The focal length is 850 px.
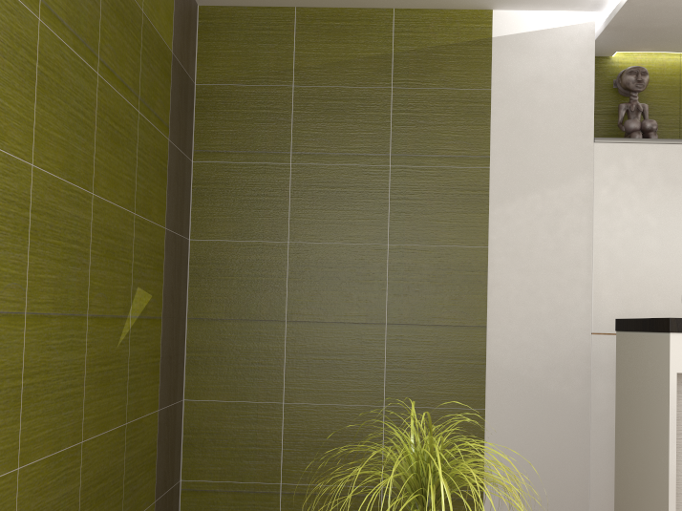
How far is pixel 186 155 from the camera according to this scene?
435cm

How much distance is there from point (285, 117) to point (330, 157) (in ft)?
1.05

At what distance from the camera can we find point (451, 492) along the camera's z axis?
2031 mm

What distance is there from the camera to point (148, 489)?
3704 millimetres

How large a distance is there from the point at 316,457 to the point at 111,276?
172 cm

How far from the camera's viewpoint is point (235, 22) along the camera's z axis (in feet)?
14.9

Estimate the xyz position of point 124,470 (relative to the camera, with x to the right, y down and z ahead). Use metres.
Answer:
(-0.86, 0.85, 3.33)

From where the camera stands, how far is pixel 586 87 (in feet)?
14.6

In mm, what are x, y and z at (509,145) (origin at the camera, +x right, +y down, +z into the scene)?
(881, -573, 4448)

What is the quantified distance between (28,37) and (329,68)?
235 centimetres

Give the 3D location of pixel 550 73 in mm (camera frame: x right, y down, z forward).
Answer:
(1098, -955, 4472)

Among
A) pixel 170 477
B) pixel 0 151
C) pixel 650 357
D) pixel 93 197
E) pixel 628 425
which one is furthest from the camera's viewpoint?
pixel 170 477

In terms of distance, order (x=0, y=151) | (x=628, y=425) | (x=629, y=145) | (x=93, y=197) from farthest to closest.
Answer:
1. (x=629, y=145)
2. (x=628, y=425)
3. (x=93, y=197)
4. (x=0, y=151)

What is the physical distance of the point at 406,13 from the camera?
4.52 metres

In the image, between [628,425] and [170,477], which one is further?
[170,477]

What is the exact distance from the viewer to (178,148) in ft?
13.6

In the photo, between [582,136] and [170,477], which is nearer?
[170,477]

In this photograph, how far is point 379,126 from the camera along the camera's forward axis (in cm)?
447

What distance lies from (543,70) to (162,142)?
6.65 feet

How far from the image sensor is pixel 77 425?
9.10ft

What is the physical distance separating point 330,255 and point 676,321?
190cm

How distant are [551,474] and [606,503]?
1.02 feet

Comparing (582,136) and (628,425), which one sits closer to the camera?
(628,425)
